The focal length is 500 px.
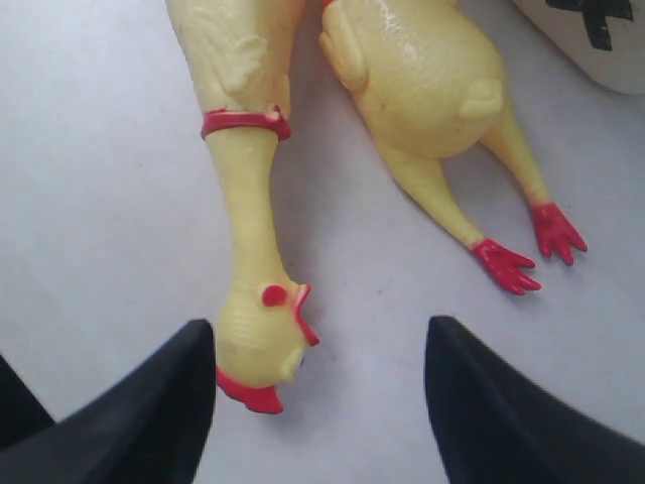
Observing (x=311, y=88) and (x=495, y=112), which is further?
(x=311, y=88)

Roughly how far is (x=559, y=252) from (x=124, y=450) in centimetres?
32.1

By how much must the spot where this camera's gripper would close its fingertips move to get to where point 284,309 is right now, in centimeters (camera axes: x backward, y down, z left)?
(-15.7, 1.7, 2.0)

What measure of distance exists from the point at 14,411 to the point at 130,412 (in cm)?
40.4

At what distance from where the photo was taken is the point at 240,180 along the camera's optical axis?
27.6 centimetres

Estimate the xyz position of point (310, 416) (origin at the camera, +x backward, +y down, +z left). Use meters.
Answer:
(-0.314, 0.123, 0.007)

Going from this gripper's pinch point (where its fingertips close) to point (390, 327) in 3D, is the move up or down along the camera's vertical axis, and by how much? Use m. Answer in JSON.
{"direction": "down", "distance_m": 0.037}

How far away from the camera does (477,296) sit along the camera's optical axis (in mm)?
330

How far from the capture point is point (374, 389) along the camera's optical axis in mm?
318

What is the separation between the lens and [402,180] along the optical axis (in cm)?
32.1

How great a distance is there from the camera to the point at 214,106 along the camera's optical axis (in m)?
0.268

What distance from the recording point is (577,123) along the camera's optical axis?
35.2 centimetres

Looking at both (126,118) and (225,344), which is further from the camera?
(126,118)

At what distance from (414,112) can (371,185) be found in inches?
2.84

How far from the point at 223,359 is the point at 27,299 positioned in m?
0.139

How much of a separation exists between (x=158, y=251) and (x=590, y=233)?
28.9 centimetres

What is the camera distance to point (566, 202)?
343mm

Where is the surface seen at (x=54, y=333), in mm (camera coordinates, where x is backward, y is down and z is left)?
(-312, 70, 166)

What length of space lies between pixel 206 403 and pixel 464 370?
0.183ft

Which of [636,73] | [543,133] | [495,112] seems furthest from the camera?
[543,133]

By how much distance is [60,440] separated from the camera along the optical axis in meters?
0.070

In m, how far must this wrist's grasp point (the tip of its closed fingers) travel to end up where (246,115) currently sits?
0.176

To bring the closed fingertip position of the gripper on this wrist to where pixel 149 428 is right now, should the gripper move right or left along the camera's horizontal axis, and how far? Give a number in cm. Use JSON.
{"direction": "left", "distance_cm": 2.6}

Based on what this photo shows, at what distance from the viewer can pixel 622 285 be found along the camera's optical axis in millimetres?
337

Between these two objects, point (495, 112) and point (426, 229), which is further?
point (426, 229)

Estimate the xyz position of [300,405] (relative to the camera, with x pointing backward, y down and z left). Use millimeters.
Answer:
(-314, 117, 13)

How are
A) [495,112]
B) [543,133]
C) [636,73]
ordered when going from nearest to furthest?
[495,112] < [636,73] < [543,133]
